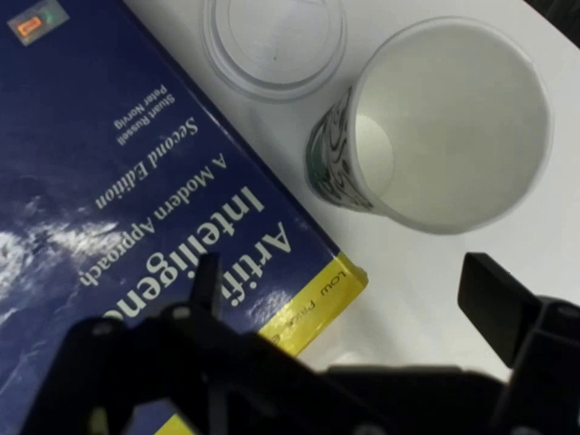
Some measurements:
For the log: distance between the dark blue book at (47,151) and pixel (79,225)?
3.7 cm
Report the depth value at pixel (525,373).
9.0 cm
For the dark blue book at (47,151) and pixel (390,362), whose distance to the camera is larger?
pixel (390,362)
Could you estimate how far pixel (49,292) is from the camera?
19.3 cm
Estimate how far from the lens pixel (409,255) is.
30.3 cm
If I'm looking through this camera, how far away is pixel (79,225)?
19.6 cm
